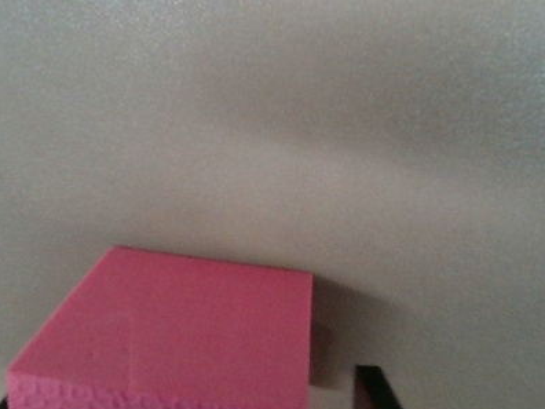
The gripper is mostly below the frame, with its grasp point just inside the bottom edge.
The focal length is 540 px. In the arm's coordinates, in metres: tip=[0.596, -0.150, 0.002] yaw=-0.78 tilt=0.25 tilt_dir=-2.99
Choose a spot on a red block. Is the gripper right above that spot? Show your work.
Red block: at (176, 395)
Going straight down, the gripper lands at: (212, 382)
Gap right in the image ≈ 0.006 m (measured in the arm's xy plane; from this camera angle, the point appears left of the landing spot)
Gap up in the image ≈ 0.038 m (measured in the arm's xy plane; from this camera angle, the point appears below the landing spot)
Image right, in the arm's axes = (cos(yaw), sin(yaw)) = (cos(-0.78), sin(-0.78)) = (0.711, -0.703)
Image up, in the arm's axes = (-sin(yaw), cos(yaw)) = (0.703, 0.711)
Move = gap right * image right + gap up * image up = 0.006 * (0.711, -0.703) + 0.038 * (0.703, 0.711) = (0.031, 0.023) m
Goal = tip + move = (0.596, -0.150) + (0.031, 0.023) = (0.627, -0.127) m
Length of the move = sqrt(0.031^2 + 0.023^2) = 0.039 m
Lined up (within 0.02 m)? 0.039 >= 0.02, so no
